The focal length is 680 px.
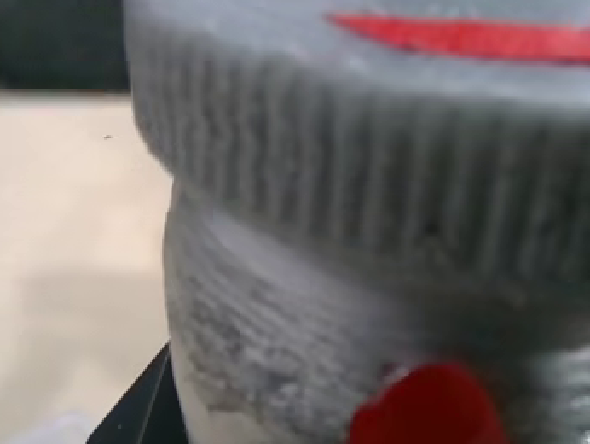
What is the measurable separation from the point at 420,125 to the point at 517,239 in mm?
12

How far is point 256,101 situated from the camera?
50 millimetres

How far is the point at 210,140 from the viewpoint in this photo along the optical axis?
0.055 metres

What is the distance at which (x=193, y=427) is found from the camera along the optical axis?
0.062 m

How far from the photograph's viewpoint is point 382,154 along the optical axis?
0.158 feet

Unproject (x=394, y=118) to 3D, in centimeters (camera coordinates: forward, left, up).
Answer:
(4.7, -0.7, 0.7)

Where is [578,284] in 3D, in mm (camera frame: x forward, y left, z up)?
(51, -22, -5)

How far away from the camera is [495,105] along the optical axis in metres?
0.046

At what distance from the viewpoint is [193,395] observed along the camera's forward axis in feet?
0.200

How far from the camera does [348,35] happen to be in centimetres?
5.2

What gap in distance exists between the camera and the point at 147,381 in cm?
7.4

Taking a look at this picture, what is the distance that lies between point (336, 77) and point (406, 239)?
0.013m

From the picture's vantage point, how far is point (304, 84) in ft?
0.159

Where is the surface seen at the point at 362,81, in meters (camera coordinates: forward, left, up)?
(0.048, -0.005, 0.010)
